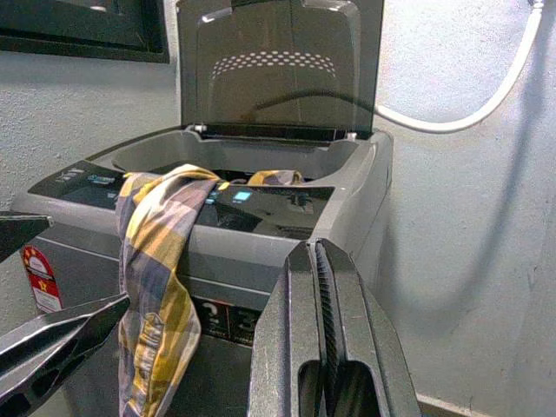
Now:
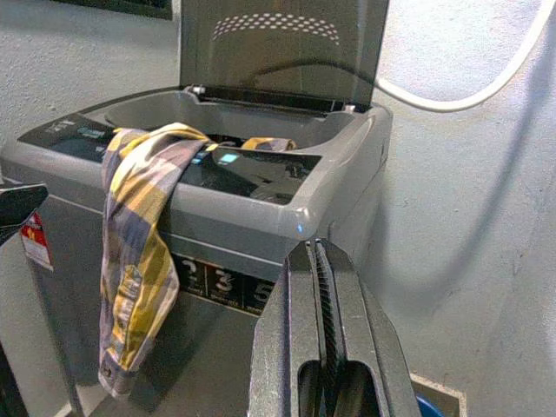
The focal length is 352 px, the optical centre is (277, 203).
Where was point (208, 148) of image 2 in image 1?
[220, 187]
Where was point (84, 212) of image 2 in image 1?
[99, 260]
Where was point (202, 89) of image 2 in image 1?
[204, 127]
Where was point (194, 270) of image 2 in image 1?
[215, 312]
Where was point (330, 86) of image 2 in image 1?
[330, 116]
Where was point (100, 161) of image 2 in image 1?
[113, 207]
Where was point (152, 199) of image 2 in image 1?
[170, 243]
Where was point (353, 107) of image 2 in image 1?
[354, 134]
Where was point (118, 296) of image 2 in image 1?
[139, 345]
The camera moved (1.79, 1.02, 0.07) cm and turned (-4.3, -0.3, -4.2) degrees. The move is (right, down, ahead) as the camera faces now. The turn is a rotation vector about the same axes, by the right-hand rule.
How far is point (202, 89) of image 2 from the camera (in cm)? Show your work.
Same point in image 1: (204, 127)
Lens distortion: small
Corrected for the turn = (204, 127) rotated by (4.3, 0.3, 4.2) degrees = (211, 94)
Parallax in x = 211 - 202 = 9 px, too small to triangulate
Depth by eye: about 73.0 cm
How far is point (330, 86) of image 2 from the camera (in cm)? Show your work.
Same point in image 1: (330, 116)
Lens distortion: small
Corrected for the turn = (330, 116) rotated by (4.3, 0.3, 4.2) degrees = (340, 92)
Parallax in x = 340 - 330 = 10 px
Pixels from centre = 340 - 277 = 63 px
Depth = (focal length * move right - pixels from centre * move ahead) / parallax = (352 * 1.79 - 63 * 0.07) / 10 = (630.08 - 4.41) / 10 = 625.67 / 10 = 62.6 cm
